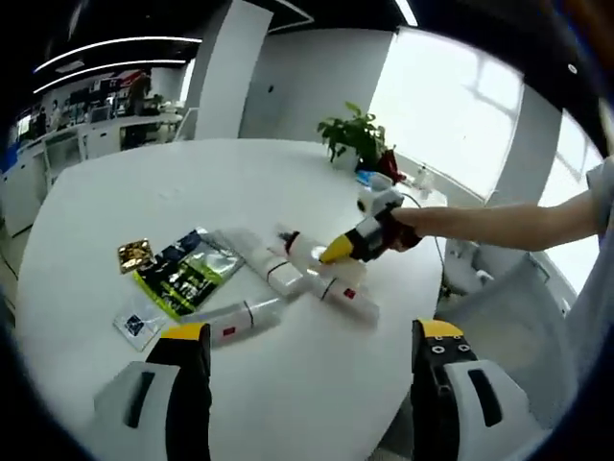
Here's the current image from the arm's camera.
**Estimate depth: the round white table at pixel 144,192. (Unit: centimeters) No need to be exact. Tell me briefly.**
37 cm or so.

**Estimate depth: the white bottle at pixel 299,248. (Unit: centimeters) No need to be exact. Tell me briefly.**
31 cm or so.

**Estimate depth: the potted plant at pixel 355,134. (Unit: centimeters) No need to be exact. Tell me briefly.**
89 cm or so.

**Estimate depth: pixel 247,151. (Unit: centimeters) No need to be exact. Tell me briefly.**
87 cm or so.

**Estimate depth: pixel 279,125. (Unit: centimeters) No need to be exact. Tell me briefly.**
289 cm or so.

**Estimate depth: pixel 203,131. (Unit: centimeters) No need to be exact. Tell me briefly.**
222 cm or so.

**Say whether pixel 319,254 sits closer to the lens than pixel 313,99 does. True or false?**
true

